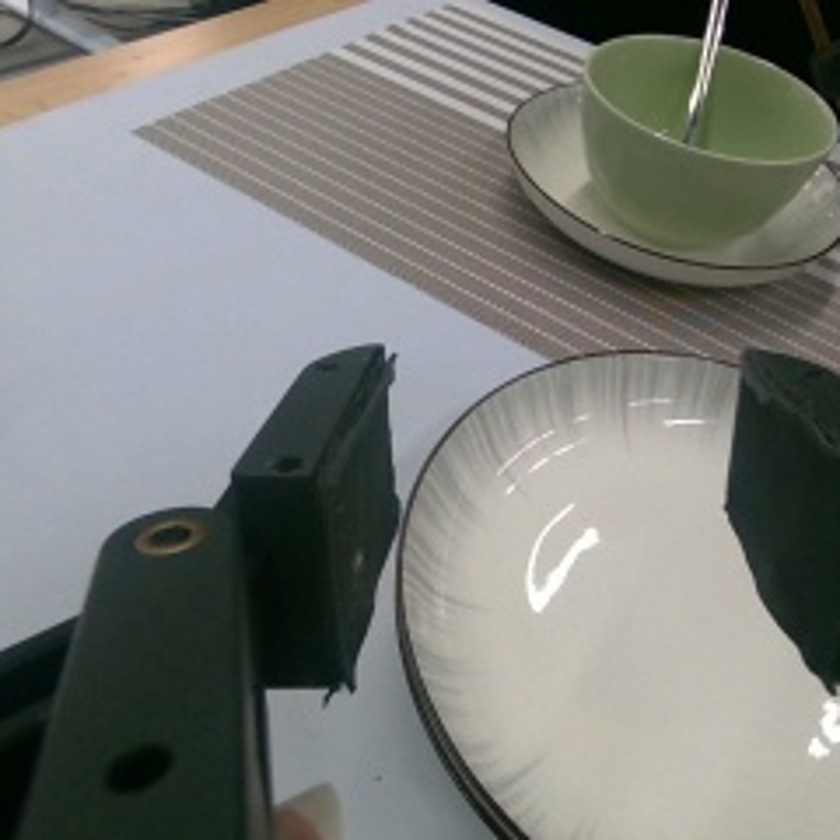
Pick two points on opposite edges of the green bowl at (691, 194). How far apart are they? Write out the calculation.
True size ≈ 11.5 cm
Edge pixels: (586, 140), (834, 140)
Apparent size = 834 − 586 = 248 px
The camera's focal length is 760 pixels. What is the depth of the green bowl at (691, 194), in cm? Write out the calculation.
Depth = focal length × true size ÷ apparent size = 760 × 11.5 ÷ 248 = 35.2 cm
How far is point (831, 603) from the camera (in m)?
0.083
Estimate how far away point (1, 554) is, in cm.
22.8
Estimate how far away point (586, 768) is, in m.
0.198
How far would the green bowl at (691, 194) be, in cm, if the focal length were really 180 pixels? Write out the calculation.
Depth = focal length × true size ÷ apparent size = 180 × 11.5 ÷ 248 = 8.3 cm
